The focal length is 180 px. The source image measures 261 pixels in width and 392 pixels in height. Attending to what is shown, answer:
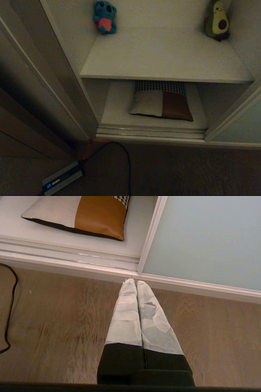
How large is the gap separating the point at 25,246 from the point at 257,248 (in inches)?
35.34

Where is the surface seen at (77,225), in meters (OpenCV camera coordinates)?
(-0.221, -0.286, 0.720)

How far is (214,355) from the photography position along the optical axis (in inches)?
29.45

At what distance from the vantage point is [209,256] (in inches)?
25.41

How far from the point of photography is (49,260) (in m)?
0.732

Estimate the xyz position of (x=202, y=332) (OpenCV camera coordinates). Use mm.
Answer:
(311, 167, 781)

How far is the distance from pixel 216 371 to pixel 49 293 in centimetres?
76.4

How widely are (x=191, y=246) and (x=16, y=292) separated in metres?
0.725

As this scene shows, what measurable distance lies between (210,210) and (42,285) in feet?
2.257

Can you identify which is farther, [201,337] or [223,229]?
[201,337]

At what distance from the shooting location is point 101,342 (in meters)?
0.662

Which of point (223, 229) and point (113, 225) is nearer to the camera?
point (223, 229)

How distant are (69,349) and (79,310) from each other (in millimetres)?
162

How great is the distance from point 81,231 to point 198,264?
49.9 centimetres

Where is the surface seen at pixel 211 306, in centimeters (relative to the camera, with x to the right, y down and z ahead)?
(37.5, 5.9, 84.4)

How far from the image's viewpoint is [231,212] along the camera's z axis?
48.5 centimetres

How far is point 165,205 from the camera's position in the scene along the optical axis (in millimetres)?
480

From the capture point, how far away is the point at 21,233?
76.1cm

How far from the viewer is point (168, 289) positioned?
83.8cm

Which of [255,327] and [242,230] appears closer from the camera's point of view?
[242,230]

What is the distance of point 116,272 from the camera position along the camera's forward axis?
757mm
